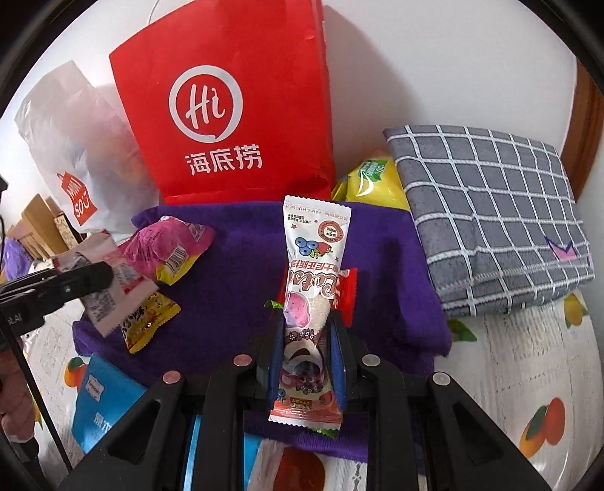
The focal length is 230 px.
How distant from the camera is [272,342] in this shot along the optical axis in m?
0.087

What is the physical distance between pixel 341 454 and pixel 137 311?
202 millimetres

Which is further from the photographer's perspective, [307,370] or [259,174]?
[259,174]

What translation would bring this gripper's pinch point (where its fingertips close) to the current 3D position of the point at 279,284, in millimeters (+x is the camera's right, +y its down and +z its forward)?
(-26, -12, 80)

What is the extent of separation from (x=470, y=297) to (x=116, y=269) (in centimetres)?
27.5

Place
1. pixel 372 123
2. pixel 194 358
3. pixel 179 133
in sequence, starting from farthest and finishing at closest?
pixel 372 123 → pixel 179 133 → pixel 194 358

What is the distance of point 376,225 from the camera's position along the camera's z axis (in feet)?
0.708

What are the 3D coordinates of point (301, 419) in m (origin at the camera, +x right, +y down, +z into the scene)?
(-0.002, 0.079, 0.093)

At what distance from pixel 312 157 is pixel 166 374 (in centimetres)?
20.6

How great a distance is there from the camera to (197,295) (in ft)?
0.686

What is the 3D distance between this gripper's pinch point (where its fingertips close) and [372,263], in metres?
0.103

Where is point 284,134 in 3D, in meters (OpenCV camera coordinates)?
(-0.020, -0.112, 0.190)

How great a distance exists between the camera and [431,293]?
155mm

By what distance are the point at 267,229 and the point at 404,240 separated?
14.3 centimetres

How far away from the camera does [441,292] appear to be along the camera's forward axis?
159mm

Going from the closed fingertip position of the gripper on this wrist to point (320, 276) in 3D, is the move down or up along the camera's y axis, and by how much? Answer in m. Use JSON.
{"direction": "up", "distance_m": 0.027}

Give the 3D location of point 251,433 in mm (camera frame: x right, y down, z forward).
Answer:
(-29, 92, 93)

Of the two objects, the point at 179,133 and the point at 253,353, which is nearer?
the point at 253,353

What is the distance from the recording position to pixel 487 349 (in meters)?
0.143

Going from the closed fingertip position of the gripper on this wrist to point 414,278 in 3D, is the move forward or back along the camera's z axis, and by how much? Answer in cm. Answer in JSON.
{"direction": "forward", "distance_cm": 4.1}

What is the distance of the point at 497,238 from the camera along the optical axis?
17.6 cm

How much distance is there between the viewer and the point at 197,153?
0.211 meters

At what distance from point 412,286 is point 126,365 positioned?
26.5 centimetres

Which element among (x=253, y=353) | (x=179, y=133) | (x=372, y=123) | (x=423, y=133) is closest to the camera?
(x=253, y=353)

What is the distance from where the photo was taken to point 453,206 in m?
0.191

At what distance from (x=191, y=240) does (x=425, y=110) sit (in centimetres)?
33.2

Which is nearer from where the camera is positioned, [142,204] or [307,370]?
[307,370]
